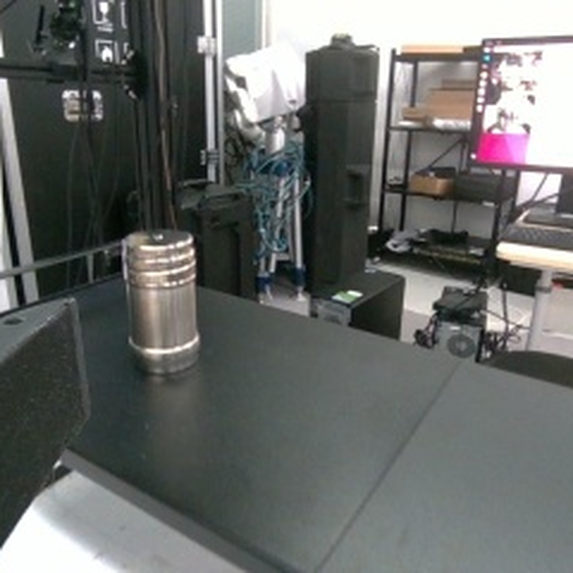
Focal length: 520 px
Q: Need depth of the cylinder from the camera. (Unit: m) A rough figure will do. Format: JSON
A: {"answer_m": 0.29}
Q: Any idea how wide the cylinder is (m)? A rough figure will do. Format: JSON
A: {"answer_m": 0.04}
Q: Give me a length estimate for the cylinder. (Unit: m) A rough figure will do. Format: JSON
A: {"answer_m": 0.08}
